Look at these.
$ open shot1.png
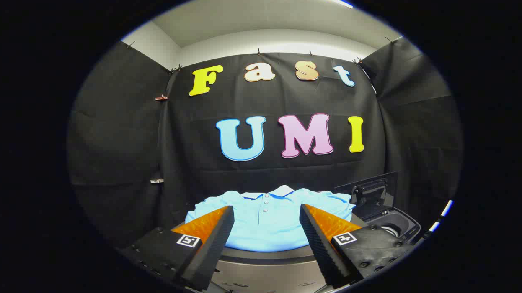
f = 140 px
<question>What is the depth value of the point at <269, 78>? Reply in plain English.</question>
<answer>That's 90.6 cm.</answer>
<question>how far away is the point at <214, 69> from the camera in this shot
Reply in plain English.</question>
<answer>It's about 93.0 cm away.</answer>
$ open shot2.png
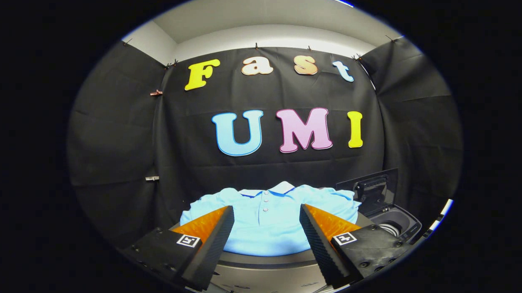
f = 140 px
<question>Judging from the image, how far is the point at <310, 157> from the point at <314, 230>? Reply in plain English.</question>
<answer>81.6 cm or so.</answer>
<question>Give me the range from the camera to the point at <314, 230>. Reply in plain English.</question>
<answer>Estimated at 8.4 cm.</answer>
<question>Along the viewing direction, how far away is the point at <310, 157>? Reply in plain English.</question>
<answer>About 85.1 cm from the camera.</answer>
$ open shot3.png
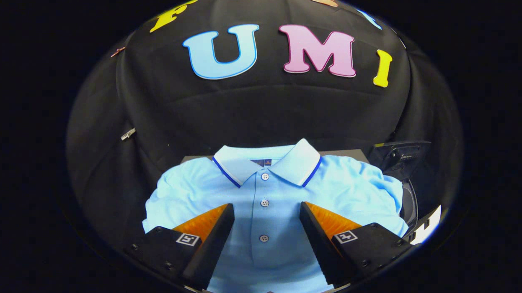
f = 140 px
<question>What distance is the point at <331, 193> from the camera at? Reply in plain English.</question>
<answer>The depth is 14.4 cm.</answer>
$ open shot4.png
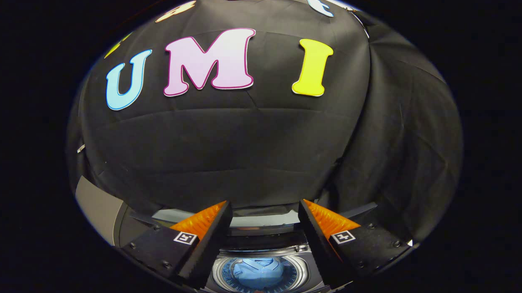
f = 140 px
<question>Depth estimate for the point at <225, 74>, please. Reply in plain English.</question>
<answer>Estimated at 42.0 cm.</answer>
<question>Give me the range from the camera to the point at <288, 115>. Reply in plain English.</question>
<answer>Its depth is about 54.3 cm.</answer>
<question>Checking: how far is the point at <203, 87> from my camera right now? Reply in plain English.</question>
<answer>That's 43.2 cm.</answer>
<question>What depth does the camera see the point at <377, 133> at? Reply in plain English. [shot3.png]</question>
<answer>Around 70.0 cm.</answer>
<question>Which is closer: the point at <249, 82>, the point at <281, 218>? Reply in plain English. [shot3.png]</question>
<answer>It looks like the point at <281, 218> is nearer.</answer>
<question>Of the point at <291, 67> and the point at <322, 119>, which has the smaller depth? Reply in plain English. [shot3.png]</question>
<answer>The point at <291, 67>.</answer>
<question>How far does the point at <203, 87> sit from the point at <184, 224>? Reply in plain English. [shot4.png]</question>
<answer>My estimate is 50.2 cm.</answer>
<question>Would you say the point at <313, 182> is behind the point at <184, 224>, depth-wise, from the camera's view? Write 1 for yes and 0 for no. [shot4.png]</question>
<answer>1</answer>
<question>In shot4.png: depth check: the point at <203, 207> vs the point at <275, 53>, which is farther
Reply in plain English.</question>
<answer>The point at <203, 207> is further.</answer>
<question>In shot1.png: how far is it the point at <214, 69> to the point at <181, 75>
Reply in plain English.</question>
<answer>Approximately 35.7 cm.</answer>
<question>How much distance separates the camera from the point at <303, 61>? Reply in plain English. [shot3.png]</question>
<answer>The depth is 46.6 cm.</answer>
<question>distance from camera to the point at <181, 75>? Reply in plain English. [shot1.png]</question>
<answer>About 94.7 cm from the camera.</answer>
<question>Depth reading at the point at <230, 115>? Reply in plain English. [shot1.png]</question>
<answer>Depth: 88.8 cm.</answer>
